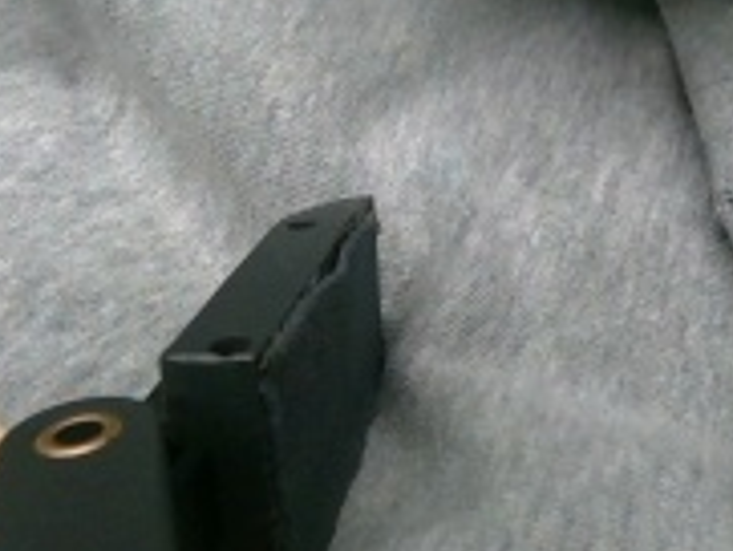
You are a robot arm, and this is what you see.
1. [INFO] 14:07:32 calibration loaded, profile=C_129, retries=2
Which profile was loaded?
C_129
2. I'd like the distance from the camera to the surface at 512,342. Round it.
Maybe 4 in.
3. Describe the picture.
A slightly blurry close-up shows a black gripper finger in front of soft, wrinkled grey fabric.
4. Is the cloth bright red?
No, it's grey.
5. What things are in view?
A black gripper finger with a brass-coloured ring beside it, and grey fabric.
